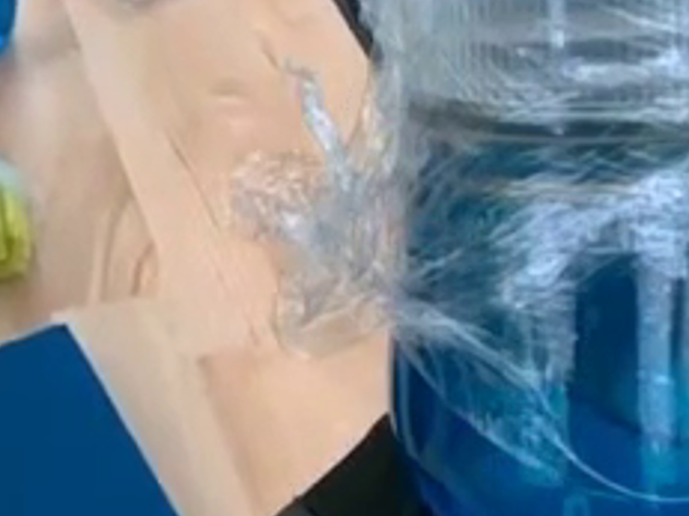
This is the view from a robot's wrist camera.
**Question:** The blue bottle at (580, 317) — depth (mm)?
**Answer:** Depth: 69 millimetres.

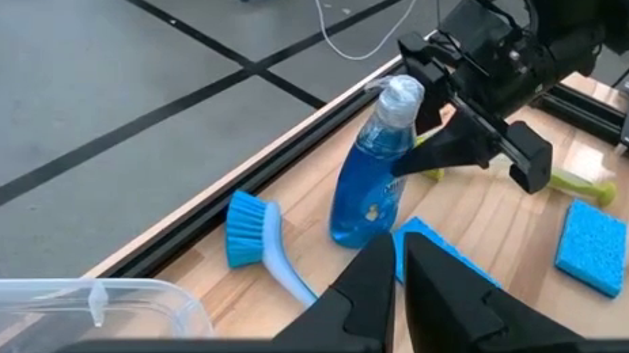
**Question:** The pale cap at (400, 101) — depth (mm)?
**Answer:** Depth: 309 millimetres.

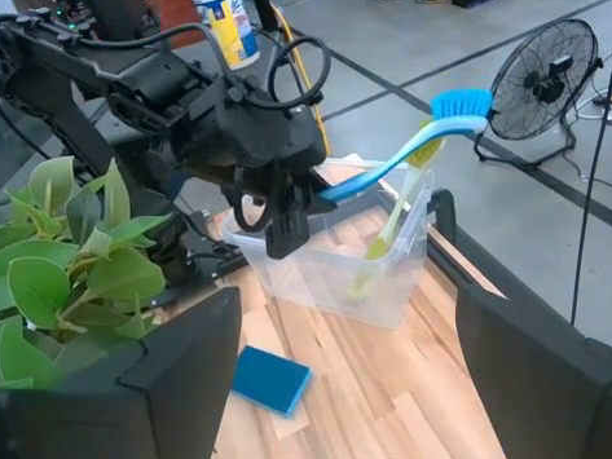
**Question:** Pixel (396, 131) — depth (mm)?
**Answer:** Depth: 2510 millimetres.

